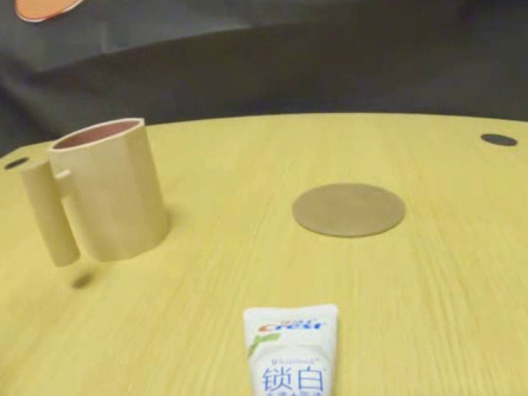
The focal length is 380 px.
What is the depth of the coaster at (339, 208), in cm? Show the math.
Actual size ≈ 9.2 cm
Edges: (293, 210), (404, 210)
Size in pixels = 404 - 293 = 111 px
Depth = focal length · actual size / size in pixels = 380 · 9.2 / 111 = 31.5 cm
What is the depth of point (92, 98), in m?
0.64
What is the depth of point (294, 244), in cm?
27.2
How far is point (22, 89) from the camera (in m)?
0.61
